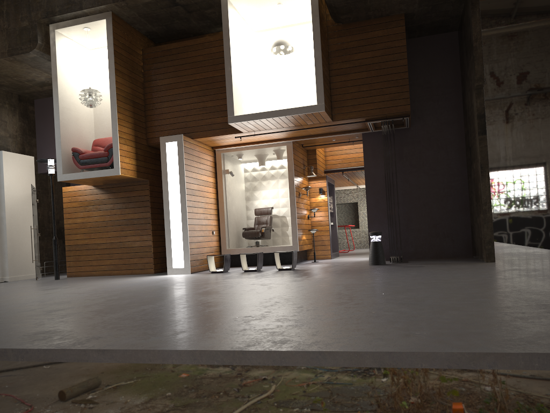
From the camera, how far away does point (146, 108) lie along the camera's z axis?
1129cm

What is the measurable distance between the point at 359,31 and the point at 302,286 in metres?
6.13

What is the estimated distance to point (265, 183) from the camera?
13540 millimetres

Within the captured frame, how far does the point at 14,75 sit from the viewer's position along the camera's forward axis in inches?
464

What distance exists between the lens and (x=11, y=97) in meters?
13.0

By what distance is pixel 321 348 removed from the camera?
286 centimetres

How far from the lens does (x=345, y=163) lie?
47.1 feet

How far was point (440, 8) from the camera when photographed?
31.3 feet

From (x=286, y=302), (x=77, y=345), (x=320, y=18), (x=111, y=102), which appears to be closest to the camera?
(x=77, y=345)

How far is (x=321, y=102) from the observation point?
9187 millimetres

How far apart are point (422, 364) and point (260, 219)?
1058 cm

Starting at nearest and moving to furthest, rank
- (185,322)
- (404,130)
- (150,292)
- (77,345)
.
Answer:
1. (77,345)
2. (185,322)
3. (150,292)
4. (404,130)

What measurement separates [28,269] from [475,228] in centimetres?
1079

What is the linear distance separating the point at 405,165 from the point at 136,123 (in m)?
6.27

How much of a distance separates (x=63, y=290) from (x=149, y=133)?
4.56 meters

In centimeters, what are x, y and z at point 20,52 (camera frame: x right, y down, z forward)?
(-566, -394, 1056)

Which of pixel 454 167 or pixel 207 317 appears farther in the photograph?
pixel 454 167

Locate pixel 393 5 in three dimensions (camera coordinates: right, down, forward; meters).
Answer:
(2.31, -4.39, 9.29)

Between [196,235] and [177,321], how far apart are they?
6.78m

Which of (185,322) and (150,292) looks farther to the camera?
(150,292)

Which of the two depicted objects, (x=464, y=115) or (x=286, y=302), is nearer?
(x=286, y=302)

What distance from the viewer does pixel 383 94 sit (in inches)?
385

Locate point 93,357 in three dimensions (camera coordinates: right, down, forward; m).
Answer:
(-1.24, 0.86, 3.24)
